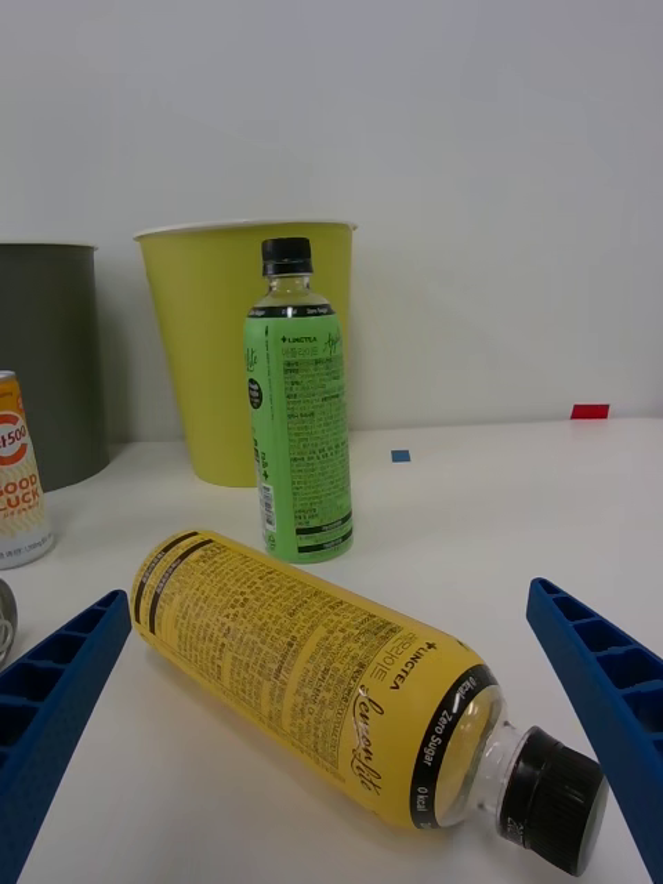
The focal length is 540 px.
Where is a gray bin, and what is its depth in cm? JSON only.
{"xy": [49, 361], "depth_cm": 50.2}
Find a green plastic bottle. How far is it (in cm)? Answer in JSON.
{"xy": [299, 413], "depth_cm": 33.2}
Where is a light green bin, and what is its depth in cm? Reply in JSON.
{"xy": [207, 346], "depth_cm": 46.4}
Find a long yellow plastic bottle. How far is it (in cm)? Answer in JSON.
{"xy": [319, 676], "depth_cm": 18.4}
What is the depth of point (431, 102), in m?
0.558
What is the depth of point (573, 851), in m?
0.146
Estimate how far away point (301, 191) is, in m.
0.587
